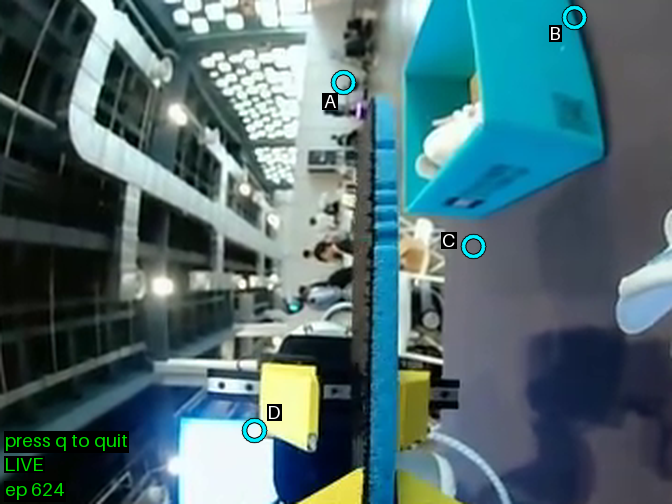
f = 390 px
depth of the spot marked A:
718 cm.
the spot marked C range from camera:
71 cm.
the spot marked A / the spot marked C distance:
727 cm.
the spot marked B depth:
35 cm.
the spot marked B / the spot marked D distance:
200 cm.
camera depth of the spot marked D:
180 cm.
